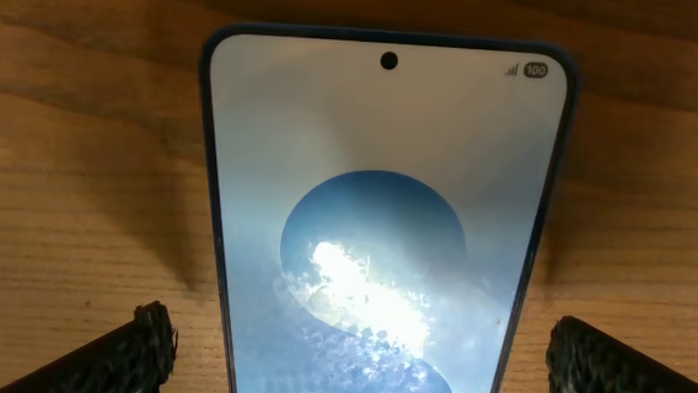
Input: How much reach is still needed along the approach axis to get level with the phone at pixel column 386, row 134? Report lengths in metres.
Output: 0.011 m
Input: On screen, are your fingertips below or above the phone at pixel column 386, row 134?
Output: below
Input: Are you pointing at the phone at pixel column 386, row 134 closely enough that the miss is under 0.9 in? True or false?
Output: false
